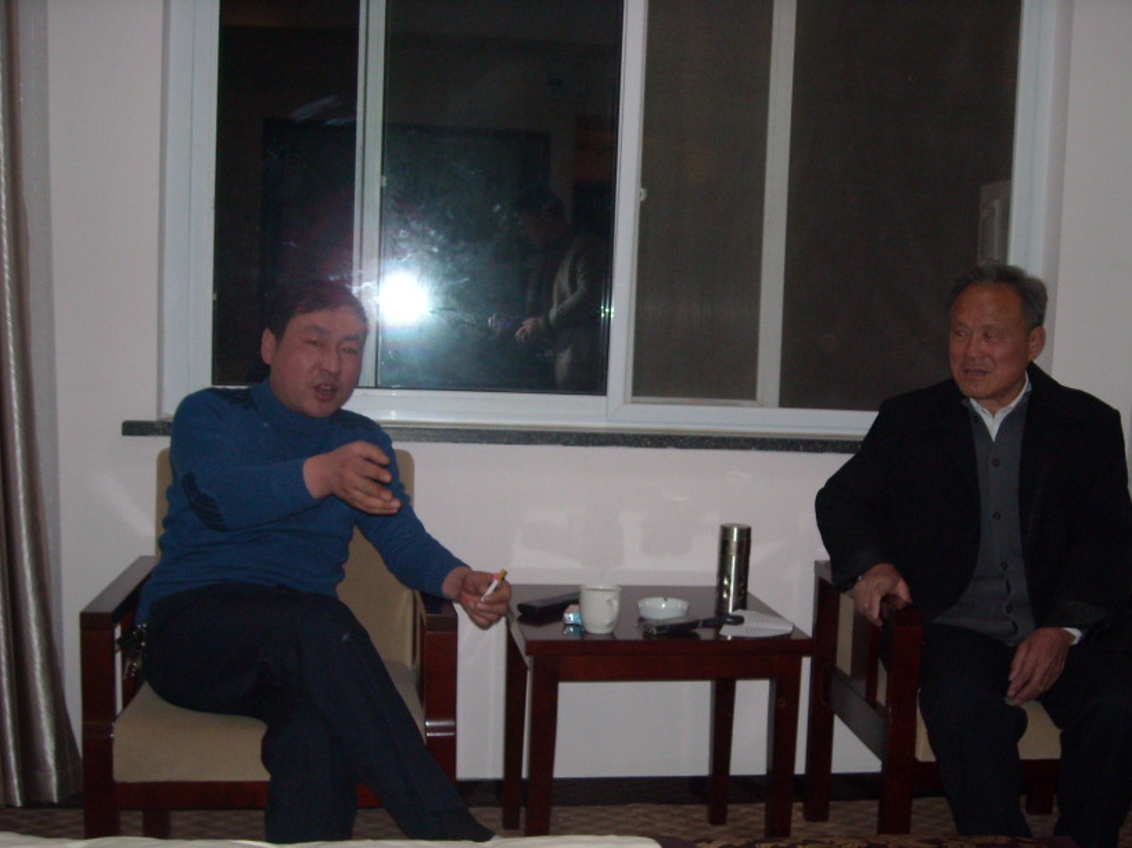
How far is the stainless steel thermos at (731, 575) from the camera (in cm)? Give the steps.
Edges: (735, 523), (729, 615)
Actual size parallel to the image plane ≈ 18.5 cm
Size in pixels = √((735 - 729)² + (615 - 523)²) = 92 px
Focal length ≈ 1440 px
Depth = focal length × actual size / size in pixels = 1440 × 18.5 / 92 = 289.6 cm
